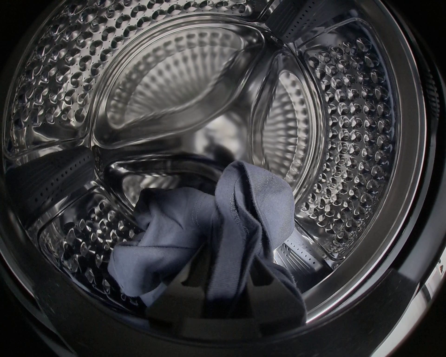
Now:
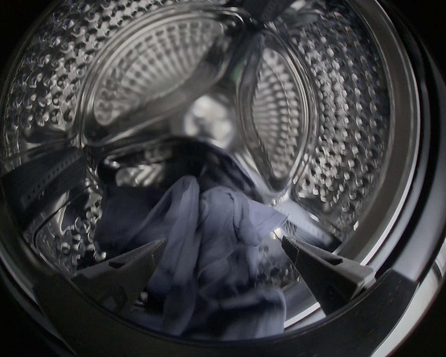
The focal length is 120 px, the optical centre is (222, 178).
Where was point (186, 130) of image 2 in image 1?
[196, 146]
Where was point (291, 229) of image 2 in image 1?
[285, 251]
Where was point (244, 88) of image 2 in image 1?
[259, 108]
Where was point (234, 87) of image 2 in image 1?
[249, 105]
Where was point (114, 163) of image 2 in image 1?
[122, 169]
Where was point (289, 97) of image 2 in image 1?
[299, 119]
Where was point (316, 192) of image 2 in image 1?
[314, 216]
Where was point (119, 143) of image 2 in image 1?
[129, 149]
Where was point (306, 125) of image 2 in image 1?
[313, 148]
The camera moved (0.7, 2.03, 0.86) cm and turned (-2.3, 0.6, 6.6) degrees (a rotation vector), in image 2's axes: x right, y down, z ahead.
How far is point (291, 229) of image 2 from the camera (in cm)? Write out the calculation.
Same point in image 1: (285, 251)
Lens distortion: too large to triangulate
Depth by eye ≈ 20.2 cm
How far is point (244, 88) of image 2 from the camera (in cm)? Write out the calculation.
Same point in image 1: (259, 108)
Lens distortion: too large to triangulate
Depth by eye ≈ 16.6 cm
